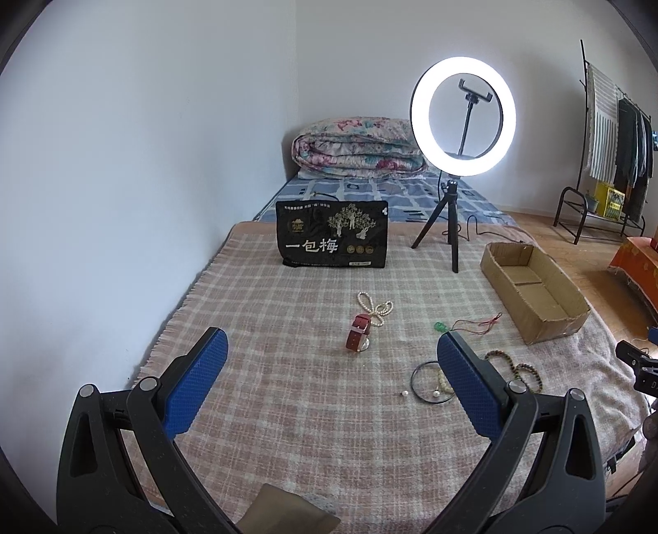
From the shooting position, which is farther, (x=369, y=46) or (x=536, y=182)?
(x=536, y=182)

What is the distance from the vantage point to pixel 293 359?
1.164ft

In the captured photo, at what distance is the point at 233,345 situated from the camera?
1.226 ft

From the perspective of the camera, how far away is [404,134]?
1113 millimetres

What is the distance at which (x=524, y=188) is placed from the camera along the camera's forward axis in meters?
1.614

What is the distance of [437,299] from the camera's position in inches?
17.84

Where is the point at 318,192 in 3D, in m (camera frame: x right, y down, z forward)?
(-0.049, -0.297, 1.100)

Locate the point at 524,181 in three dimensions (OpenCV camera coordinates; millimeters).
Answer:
(1625, -648, 1581)

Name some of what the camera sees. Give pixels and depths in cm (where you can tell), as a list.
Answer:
- plaid blanket (288, 390): 30.9 cm
- red cord (484, 325)
- pearl necklace (374, 310)
- black printed bag (333, 234): 53.5 cm
- red-strap watch (359, 333): 33.8 cm
- long brown bead strand (522, 370)

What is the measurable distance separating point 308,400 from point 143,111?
0.533 m

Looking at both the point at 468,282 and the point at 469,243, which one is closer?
the point at 468,282

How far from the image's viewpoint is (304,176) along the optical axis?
4.212 ft

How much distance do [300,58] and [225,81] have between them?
1131mm

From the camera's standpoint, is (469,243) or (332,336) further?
(469,243)

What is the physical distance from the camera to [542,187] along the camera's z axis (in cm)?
156.1

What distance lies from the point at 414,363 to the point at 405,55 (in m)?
1.805

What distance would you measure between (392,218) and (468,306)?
0.462 metres

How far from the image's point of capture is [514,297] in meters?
0.369
